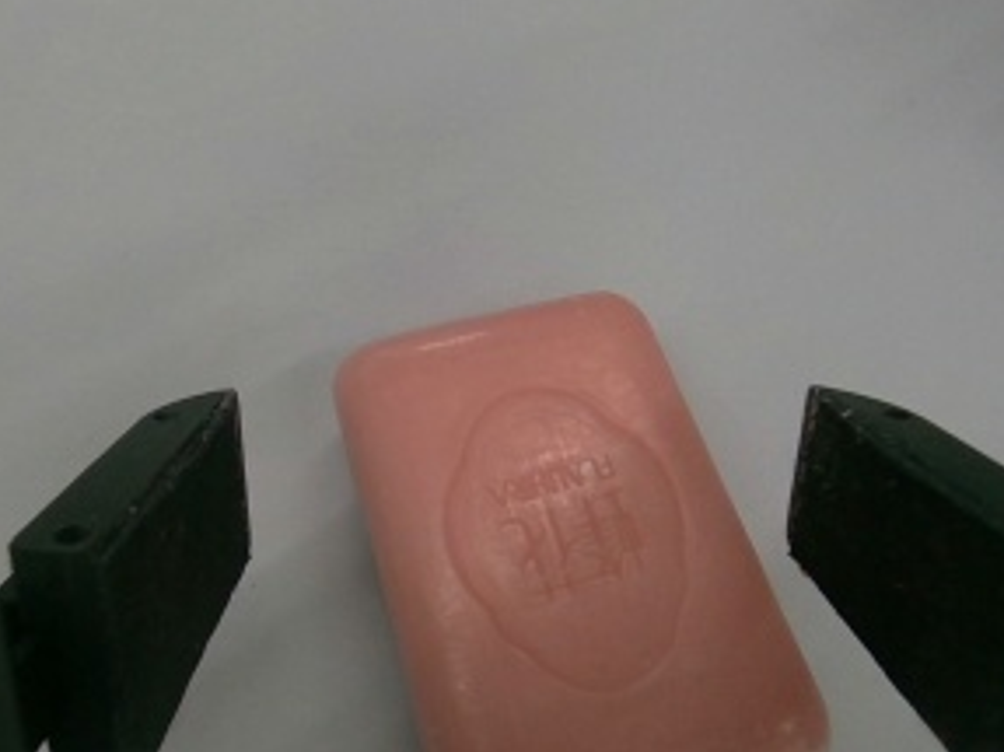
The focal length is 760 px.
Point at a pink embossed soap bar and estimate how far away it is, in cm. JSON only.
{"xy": [613, 690], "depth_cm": 9.8}
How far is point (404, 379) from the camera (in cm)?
11.7
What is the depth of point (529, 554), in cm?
10.5
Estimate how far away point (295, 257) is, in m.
0.158
